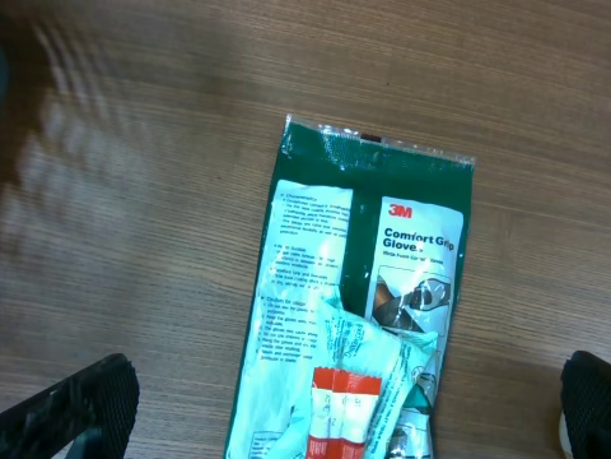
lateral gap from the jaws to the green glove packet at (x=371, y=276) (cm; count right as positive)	+1.1
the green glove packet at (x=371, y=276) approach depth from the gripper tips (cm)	15.6
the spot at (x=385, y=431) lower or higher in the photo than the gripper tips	lower
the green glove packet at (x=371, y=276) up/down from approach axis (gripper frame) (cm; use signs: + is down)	+7.1
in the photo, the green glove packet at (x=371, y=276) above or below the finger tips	above
